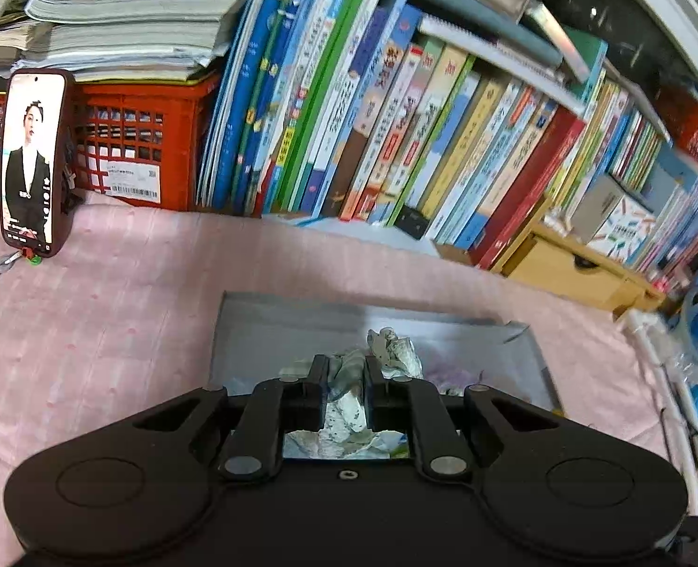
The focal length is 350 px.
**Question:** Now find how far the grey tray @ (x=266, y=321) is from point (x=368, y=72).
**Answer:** About 230 millimeters.

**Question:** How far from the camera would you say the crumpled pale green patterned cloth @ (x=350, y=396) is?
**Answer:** About 137 millimeters.

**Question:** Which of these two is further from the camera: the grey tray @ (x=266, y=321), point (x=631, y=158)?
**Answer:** Point (x=631, y=158).

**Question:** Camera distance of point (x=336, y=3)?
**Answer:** About 211 millimeters.

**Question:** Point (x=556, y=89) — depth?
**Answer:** About 270 millimeters.

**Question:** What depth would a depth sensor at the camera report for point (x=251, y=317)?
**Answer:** About 255 millimeters.

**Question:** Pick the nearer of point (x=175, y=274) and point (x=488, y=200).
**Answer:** Point (x=175, y=274).

